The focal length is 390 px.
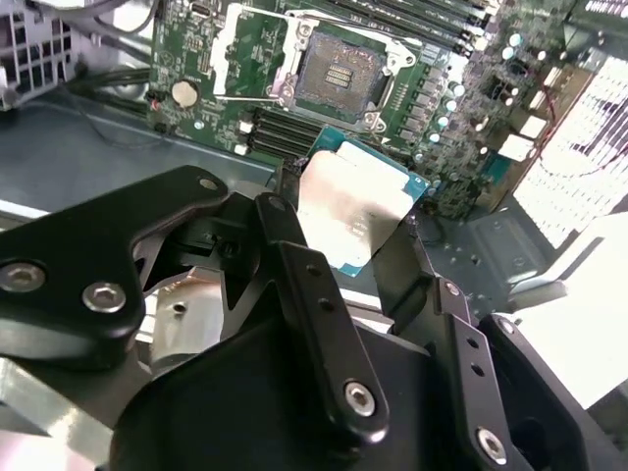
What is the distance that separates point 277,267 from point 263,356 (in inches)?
0.93

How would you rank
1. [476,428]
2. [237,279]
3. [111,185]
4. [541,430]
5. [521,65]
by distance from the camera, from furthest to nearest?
[521,65] → [111,185] → [237,279] → [541,430] → [476,428]

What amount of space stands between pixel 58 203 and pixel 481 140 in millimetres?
315

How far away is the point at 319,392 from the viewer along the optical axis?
0.202 feet

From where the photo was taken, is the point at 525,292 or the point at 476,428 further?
the point at 525,292

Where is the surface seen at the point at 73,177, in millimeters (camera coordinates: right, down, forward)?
(-153, -36, 246)

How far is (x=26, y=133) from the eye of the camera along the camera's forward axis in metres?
0.272

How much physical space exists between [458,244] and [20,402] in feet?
1.020

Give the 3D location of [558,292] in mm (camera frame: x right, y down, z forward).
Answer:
(151, 37, 237)

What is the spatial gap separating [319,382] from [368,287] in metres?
0.189

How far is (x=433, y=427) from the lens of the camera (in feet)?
0.245

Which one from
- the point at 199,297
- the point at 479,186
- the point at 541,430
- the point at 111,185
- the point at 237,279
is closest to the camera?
the point at 541,430

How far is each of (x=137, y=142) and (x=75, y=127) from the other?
0.047 m

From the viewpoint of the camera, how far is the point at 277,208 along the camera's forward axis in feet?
0.368

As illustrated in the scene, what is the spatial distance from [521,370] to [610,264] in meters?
0.183

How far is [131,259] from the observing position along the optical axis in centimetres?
7.2

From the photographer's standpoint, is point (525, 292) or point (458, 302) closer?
point (458, 302)

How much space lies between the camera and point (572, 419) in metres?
0.086

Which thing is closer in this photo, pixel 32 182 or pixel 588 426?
pixel 588 426

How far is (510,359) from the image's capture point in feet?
0.345

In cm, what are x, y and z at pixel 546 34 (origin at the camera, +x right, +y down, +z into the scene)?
(17.1, -14.6, 28.2)

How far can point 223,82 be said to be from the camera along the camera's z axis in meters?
0.264

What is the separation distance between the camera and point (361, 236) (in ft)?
0.509
